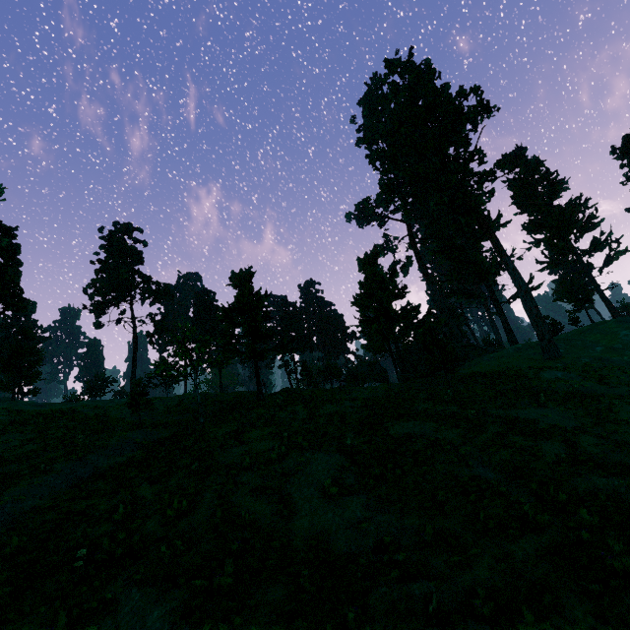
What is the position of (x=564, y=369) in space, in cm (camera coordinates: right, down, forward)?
(2307, 505, 2912)

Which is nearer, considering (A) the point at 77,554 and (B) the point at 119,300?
(A) the point at 77,554

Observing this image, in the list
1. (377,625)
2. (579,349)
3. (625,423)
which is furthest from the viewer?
(579,349)

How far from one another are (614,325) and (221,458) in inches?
1991

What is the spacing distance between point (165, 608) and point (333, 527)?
4356 millimetres

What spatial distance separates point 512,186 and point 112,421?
75.9 meters

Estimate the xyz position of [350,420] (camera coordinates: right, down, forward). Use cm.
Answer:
(199, 586, 1745)

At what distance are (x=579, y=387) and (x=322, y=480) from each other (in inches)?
883

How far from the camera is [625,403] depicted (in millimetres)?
19000

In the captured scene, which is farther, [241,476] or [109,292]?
[109,292]

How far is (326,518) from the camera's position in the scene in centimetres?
936

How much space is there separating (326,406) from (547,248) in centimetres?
5562

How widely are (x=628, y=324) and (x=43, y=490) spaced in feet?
192

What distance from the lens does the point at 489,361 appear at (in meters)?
37.9

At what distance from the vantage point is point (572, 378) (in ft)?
86.3

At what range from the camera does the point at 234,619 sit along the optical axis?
20.8ft

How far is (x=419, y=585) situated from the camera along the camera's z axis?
6672 millimetres

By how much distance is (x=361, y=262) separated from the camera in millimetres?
39094

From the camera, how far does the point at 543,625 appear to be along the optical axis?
5879 millimetres

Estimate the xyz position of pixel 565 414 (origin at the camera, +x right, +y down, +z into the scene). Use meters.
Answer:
(14.94, 5.96, 18.78)

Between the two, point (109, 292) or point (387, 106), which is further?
point (387, 106)

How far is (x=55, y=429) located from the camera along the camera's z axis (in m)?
22.9

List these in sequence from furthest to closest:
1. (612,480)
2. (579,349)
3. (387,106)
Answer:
1. (387,106)
2. (579,349)
3. (612,480)
